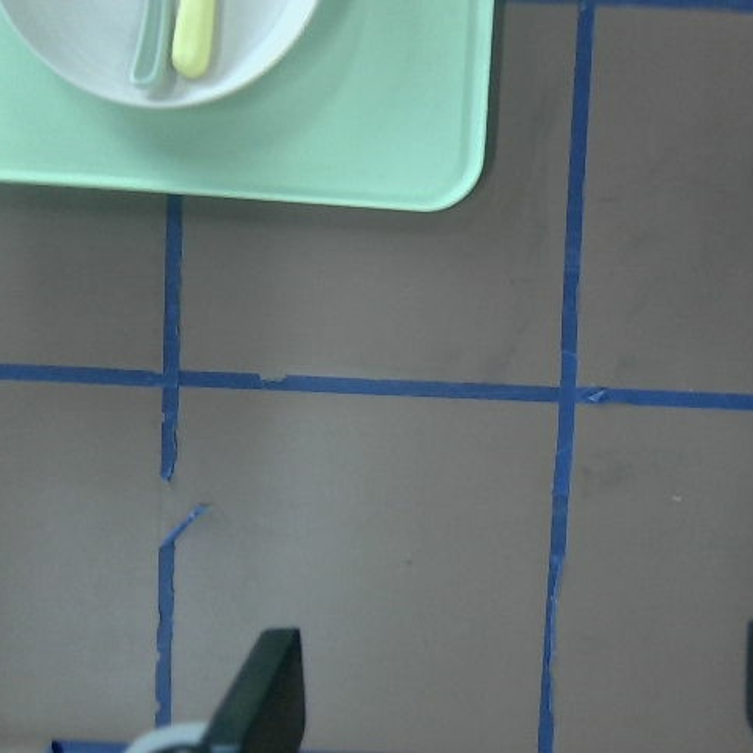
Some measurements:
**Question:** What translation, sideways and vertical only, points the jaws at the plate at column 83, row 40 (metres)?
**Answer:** 0.240 m to the left / 0.229 m up

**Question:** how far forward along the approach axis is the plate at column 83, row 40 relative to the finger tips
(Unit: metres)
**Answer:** 0.290 m

